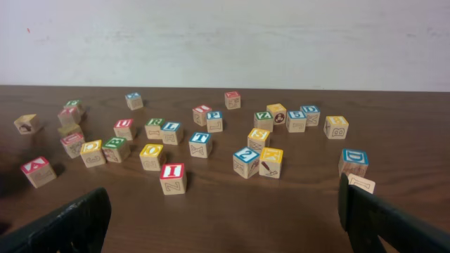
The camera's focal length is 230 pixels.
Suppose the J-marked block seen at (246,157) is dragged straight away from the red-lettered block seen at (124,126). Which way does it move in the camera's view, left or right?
Right
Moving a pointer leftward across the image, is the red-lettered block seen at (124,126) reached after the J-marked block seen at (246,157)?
Yes
